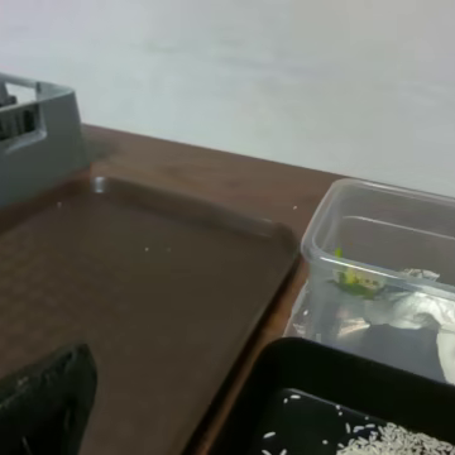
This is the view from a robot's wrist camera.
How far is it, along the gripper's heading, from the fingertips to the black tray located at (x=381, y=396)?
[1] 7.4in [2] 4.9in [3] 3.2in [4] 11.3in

[2] 4.9in

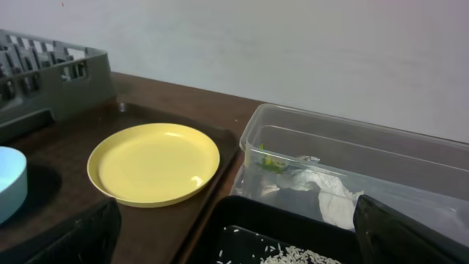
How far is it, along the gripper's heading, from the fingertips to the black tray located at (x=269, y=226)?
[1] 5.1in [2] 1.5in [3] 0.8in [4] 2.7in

[1] 5.1in

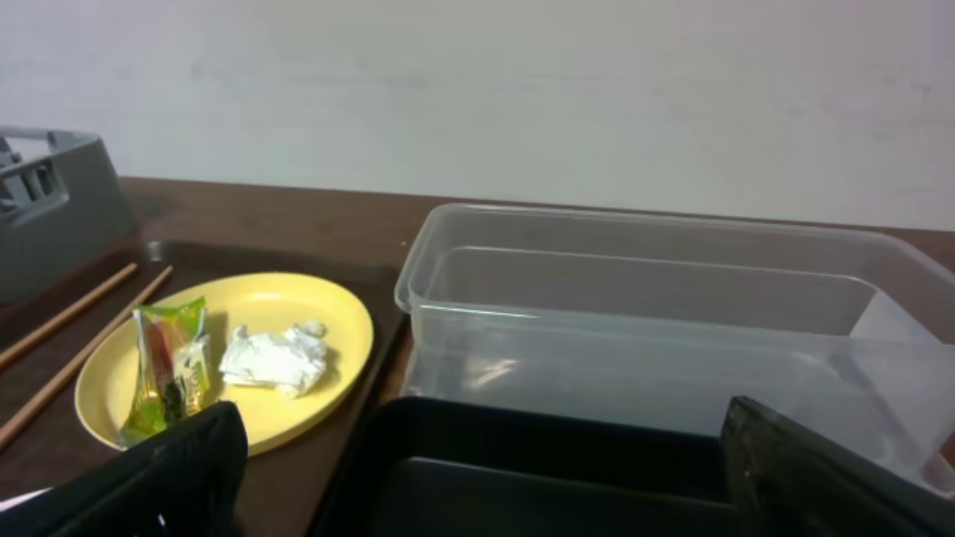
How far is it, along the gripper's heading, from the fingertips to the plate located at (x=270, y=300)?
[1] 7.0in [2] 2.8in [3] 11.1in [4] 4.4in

[3] 11.1in

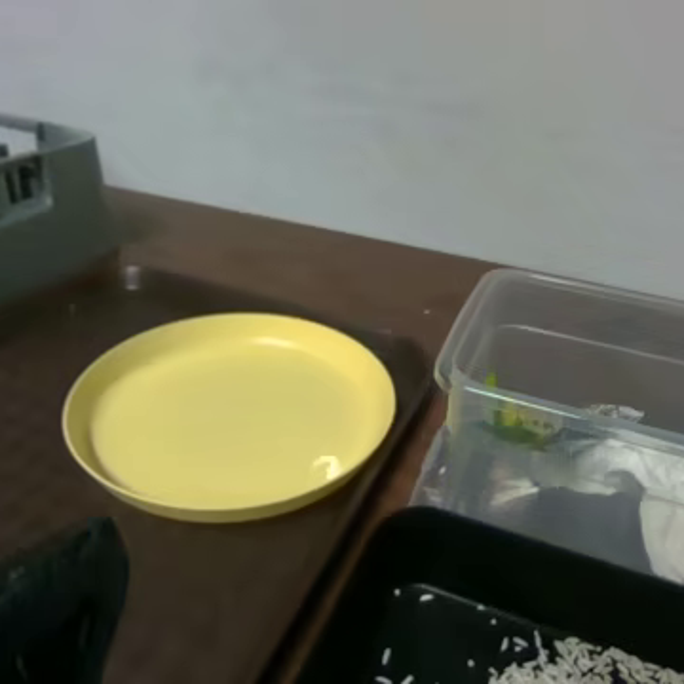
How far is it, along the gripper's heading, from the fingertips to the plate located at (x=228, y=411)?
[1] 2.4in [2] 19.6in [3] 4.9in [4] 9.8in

[4] 9.8in

